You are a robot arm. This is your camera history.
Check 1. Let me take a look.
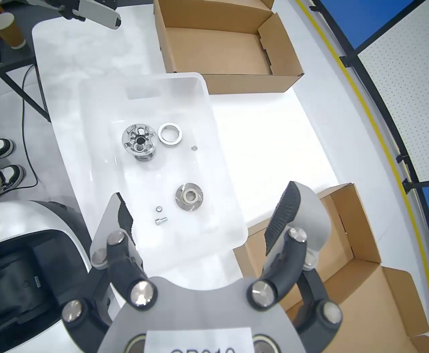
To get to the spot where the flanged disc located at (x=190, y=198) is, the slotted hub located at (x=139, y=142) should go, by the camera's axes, 3.2 inches to the right, 4.0 inches down and 1.7 inches forward.
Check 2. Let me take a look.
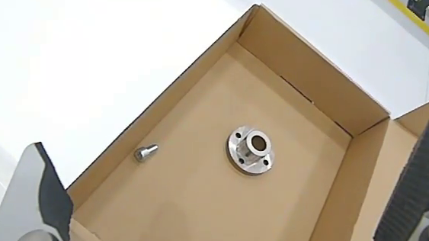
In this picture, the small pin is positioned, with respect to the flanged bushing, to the left.
